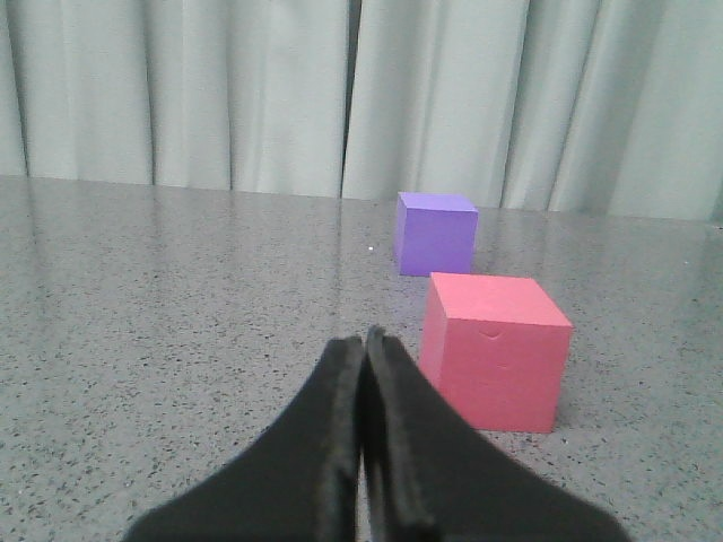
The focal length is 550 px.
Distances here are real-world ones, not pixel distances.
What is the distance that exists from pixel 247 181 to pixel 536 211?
38.1 cm

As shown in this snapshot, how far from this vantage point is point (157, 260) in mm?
467

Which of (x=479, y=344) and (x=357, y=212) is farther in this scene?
(x=357, y=212)

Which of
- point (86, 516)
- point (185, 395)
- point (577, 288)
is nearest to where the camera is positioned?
point (86, 516)

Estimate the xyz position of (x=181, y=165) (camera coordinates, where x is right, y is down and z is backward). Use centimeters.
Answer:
(-23.3, -10.4, -71.6)

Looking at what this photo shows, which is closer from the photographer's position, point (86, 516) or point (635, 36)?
point (86, 516)

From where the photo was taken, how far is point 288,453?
0.073 m

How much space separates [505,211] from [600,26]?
0.245 metres

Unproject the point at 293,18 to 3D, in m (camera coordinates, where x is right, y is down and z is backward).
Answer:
(-0.082, -0.268, -0.656)

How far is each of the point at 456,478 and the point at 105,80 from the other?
714 mm

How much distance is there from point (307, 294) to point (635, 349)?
232mm

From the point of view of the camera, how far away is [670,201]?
0.756 metres

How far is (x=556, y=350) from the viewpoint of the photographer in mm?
262

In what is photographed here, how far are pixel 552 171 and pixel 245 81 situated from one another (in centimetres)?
41.0

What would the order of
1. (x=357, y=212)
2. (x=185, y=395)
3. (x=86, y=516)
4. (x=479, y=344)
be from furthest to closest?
(x=357, y=212) → (x=185, y=395) → (x=479, y=344) → (x=86, y=516)

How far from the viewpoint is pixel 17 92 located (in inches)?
26.59

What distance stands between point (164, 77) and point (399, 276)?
0.414 m

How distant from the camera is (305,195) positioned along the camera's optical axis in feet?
2.396

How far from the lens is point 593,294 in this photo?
1.528ft

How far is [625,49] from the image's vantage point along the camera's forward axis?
0.682 m

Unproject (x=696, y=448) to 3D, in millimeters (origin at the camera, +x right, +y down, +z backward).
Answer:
(164, 100, -275)

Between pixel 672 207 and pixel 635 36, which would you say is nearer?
pixel 635 36

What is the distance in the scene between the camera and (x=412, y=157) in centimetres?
73.1
